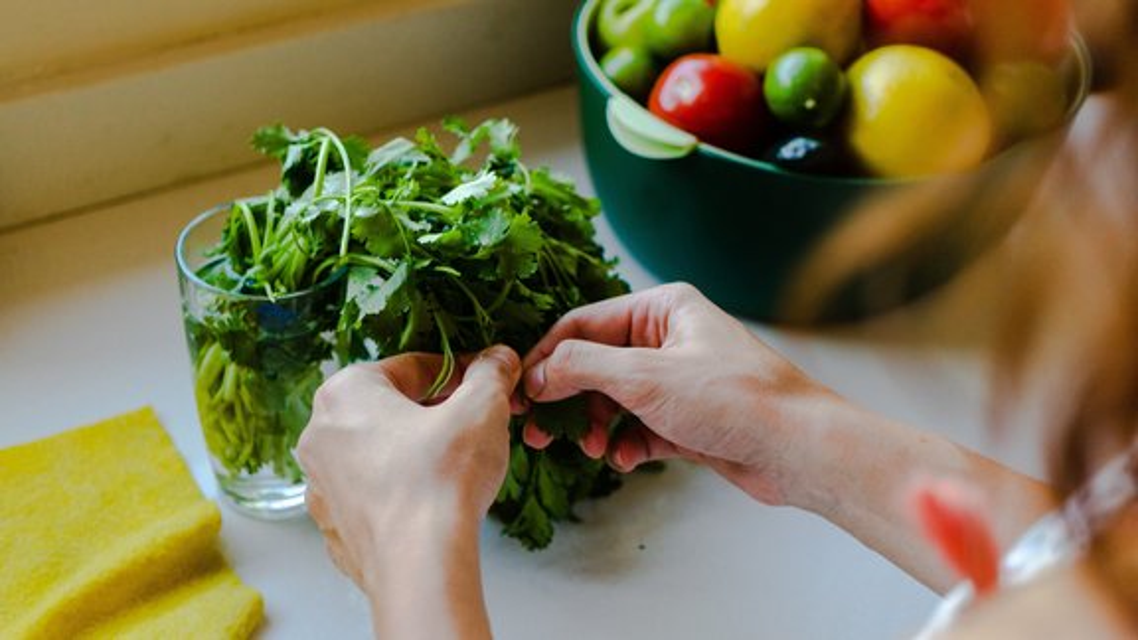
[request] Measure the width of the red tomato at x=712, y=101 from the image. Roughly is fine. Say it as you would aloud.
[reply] fifty-eight millimetres
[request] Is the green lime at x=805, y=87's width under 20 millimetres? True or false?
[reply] false
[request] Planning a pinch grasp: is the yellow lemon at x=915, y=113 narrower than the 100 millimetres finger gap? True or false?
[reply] true
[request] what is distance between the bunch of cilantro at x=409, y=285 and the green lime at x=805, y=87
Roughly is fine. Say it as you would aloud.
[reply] two hundred forty-two millimetres
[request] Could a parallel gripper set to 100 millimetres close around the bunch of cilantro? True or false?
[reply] false
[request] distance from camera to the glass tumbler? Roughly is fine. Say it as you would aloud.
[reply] eight hundred sixty-one millimetres
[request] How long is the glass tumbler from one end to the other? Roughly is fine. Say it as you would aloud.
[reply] one hundred forty-four millimetres
